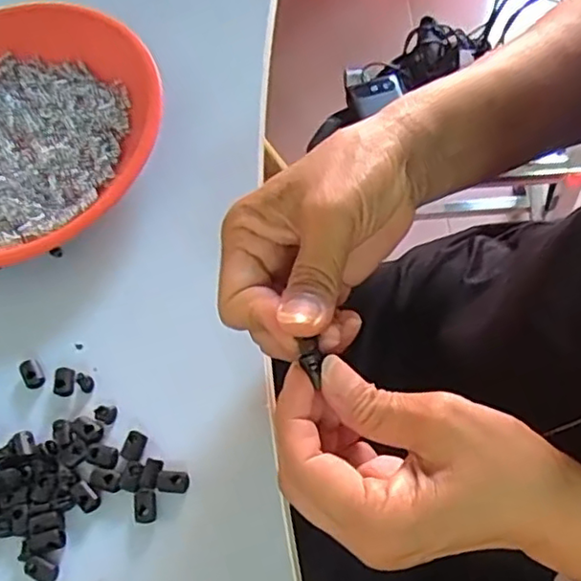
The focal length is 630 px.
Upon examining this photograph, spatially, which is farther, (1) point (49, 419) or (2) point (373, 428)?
(1) point (49, 419)

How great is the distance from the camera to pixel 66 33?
454mm

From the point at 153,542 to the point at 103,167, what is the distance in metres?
0.232

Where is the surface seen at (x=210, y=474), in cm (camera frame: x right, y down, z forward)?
(-4.1, 9.4, 31.4)

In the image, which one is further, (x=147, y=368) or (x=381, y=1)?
(x=381, y=1)

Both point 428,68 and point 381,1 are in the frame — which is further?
point 381,1

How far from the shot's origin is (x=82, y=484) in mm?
315

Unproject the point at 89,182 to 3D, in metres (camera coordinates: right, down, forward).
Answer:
(-0.123, -0.064, 0.411)

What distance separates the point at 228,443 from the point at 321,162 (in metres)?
0.147

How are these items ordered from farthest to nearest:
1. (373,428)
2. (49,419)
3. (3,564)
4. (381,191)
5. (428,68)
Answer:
(428,68)
(49,419)
(3,564)
(381,191)
(373,428)

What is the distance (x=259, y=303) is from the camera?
274 mm

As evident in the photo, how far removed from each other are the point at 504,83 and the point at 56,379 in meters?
0.279

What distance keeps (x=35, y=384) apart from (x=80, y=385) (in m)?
0.028

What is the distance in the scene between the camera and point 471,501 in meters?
0.221

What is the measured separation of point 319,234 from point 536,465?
0.410 feet

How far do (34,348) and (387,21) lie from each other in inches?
54.97

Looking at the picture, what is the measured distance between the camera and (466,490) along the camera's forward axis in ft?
0.731

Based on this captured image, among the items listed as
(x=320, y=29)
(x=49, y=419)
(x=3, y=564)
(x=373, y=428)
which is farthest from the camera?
(x=320, y=29)

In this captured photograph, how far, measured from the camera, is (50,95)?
1.468ft

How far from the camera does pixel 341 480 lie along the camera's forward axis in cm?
23.0

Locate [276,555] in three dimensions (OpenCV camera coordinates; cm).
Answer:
(-0.7, 13.0, 29.5)

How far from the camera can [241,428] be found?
325mm

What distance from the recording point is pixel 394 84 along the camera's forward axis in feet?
2.873
